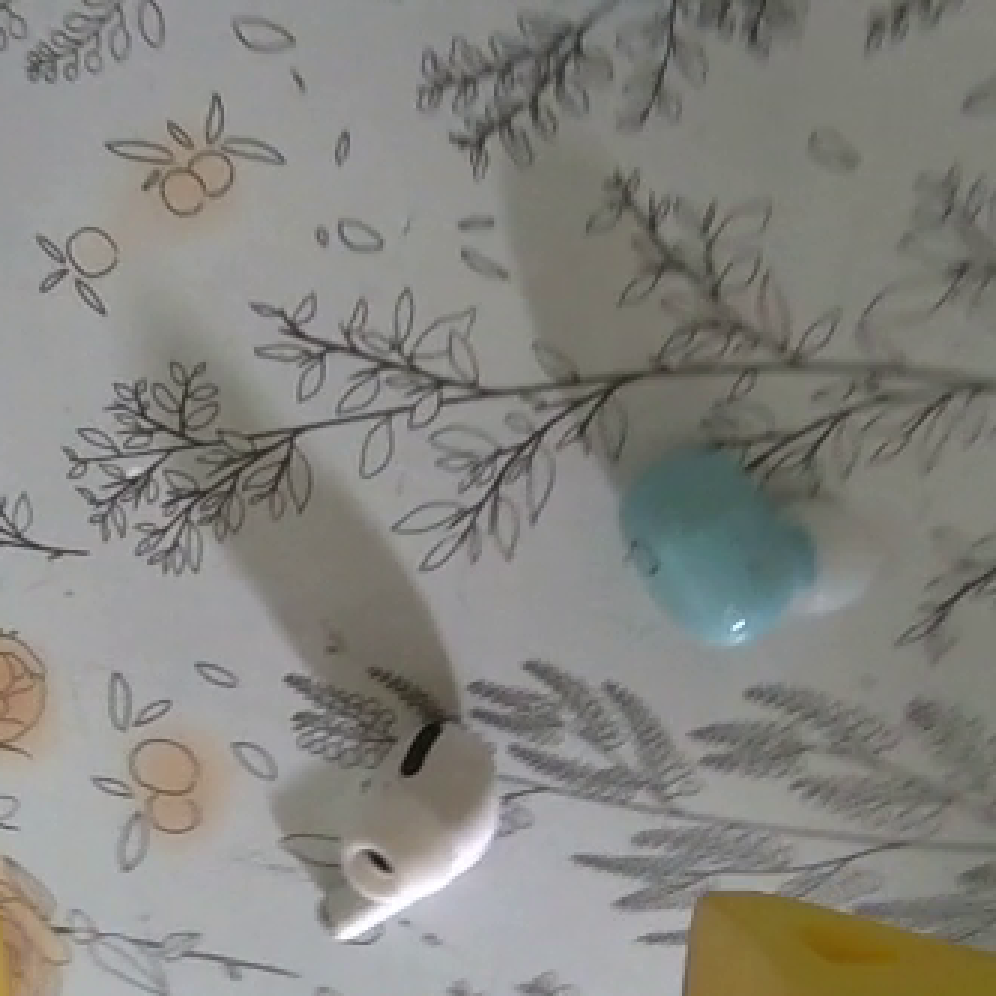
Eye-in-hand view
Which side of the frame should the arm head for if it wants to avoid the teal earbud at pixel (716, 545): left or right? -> left
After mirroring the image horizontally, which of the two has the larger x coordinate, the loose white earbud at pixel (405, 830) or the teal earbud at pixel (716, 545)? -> the loose white earbud
